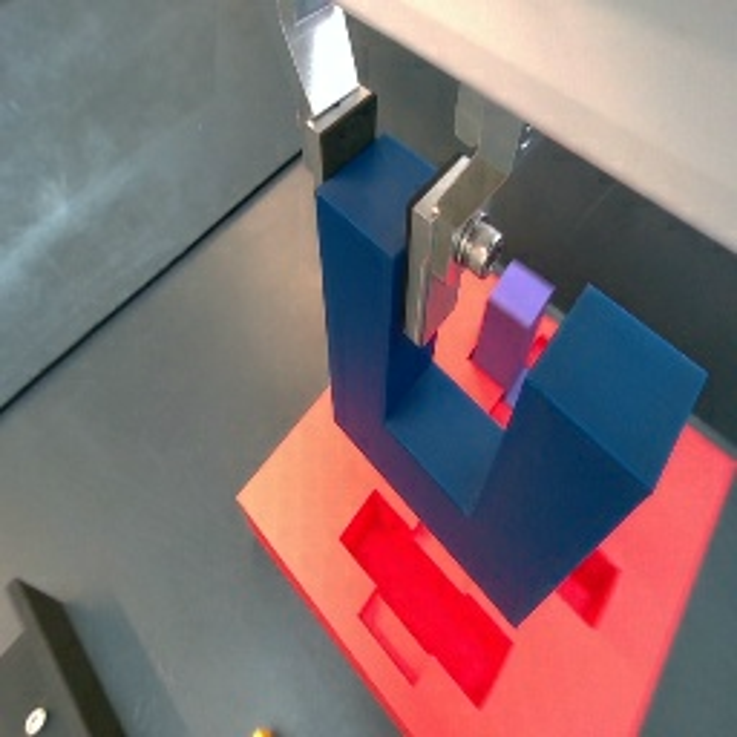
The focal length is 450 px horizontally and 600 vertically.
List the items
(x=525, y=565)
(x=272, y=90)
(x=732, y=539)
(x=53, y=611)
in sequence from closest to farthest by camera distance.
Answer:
(x=525, y=565) < (x=53, y=611) < (x=732, y=539) < (x=272, y=90)

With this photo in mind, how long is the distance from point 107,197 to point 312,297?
0.202 metres

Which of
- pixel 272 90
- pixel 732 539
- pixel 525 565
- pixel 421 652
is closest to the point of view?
pixel 525 565

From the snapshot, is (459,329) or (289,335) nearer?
(459,329)

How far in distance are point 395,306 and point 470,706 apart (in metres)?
0.184

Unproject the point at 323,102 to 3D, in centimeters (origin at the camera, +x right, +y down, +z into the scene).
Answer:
(-1.0, -5.7, 12.8)

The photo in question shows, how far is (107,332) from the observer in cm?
41.3

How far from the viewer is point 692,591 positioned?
309mm

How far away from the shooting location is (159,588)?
1.039 feet

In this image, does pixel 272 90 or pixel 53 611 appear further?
pixel 272 90

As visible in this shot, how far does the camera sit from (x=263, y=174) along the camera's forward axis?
0.490 meters

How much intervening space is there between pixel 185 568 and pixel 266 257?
0.231m

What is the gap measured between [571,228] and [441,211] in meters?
0.325

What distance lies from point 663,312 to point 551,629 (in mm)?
222

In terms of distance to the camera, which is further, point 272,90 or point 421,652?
point 272,90

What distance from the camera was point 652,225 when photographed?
1.100 feet

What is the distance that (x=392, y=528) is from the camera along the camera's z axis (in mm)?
302

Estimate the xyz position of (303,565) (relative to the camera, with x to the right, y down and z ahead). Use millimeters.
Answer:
(-34, 89, 269)

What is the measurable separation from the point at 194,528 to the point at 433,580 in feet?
0.582

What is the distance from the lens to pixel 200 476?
352 mm

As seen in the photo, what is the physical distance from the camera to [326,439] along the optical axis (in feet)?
0.997

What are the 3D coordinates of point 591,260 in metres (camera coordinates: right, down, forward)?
(0.198, -0.069, 0.383)

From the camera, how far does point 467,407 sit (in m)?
0.185
